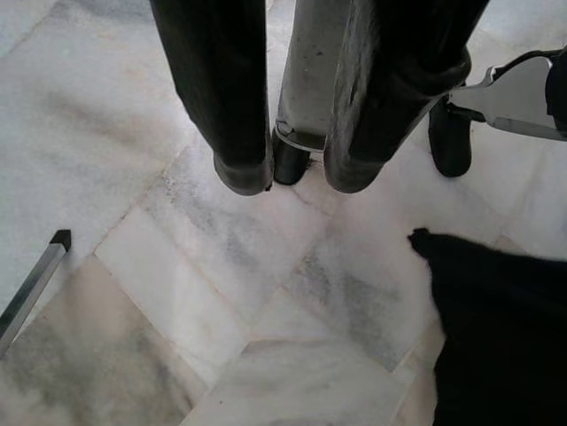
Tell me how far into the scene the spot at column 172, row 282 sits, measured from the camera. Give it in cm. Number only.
59.5

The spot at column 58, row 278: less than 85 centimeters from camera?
Yep

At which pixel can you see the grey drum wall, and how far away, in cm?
Grey drum wall not found

